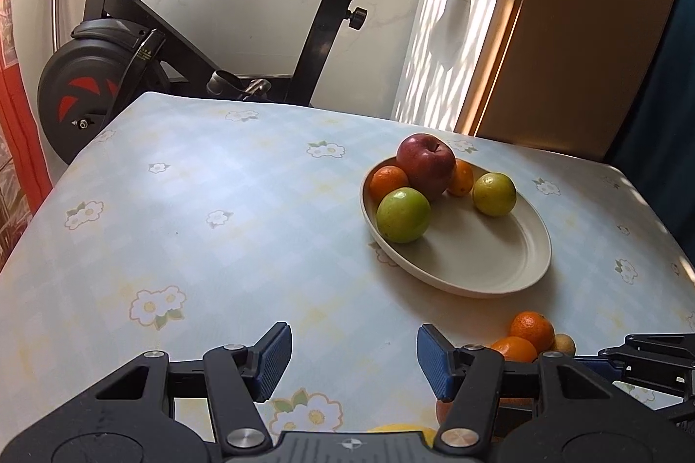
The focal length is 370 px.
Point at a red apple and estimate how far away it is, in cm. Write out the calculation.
Location: (428, 162)
Endpoints: (400, 144), (450, 181)
Span in the image = √((450 − 400)² + (181 − 144)²) = 62 px
Physical span ≈ 6.0 cm
Distance from the camera = focal length × physical span ÷ span in the image = 370 × 6.0 ÷ 62 = 35.8 cm
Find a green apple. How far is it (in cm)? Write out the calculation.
Location: (403, 211)
Endpoints: (403, 187), (403, 242)
Span in the image = 242 − 187 = 55 px
Physical span ≈ 4.6 cm
Distance from the camera = focal length × physical span ÷ span in the image = 370 × 4.6 ÷ 55 = 30.9 cm
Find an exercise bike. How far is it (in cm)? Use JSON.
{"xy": [114, 57], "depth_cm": 65.2}
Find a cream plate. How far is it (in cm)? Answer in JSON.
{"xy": [471, 254], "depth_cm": 32.8}
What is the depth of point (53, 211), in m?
0.279
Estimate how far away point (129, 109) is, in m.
0.439
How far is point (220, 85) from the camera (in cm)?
59.5
